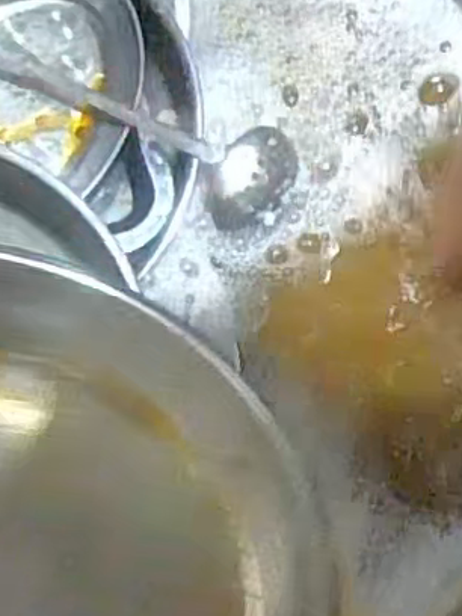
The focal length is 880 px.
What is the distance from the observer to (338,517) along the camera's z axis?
488 mm

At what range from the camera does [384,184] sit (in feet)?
1.735

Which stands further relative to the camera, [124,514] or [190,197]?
[190,197]

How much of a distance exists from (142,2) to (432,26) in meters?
0.185

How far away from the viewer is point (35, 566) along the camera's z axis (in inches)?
14.30

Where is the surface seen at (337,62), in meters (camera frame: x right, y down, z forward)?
(0.069, -0.159, 0.562)

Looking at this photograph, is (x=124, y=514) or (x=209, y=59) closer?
(x=124, y=514)

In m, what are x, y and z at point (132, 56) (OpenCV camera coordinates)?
(-0.061, -0.159, 0.564)

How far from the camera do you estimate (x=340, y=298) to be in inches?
20.55

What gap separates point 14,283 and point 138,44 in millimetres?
211

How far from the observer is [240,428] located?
41.9 cm

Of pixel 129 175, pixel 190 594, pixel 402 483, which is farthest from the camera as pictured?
pixel 129 175

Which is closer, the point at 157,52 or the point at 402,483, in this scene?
the point at 402,483

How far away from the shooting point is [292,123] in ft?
1.816

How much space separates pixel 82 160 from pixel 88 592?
0.283 m

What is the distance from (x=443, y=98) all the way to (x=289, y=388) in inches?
8.13

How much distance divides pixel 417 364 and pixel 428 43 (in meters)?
0.210

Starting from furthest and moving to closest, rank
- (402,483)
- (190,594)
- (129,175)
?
(129,175) → (402,483) → (190,594)

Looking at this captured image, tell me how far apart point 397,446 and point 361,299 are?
8.8 centimetres

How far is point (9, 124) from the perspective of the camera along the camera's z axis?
0.564m

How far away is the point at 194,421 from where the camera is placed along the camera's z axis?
42.0 centimetres

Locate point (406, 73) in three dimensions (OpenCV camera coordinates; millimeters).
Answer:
(113, -151, 554)

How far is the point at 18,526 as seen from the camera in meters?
0.373
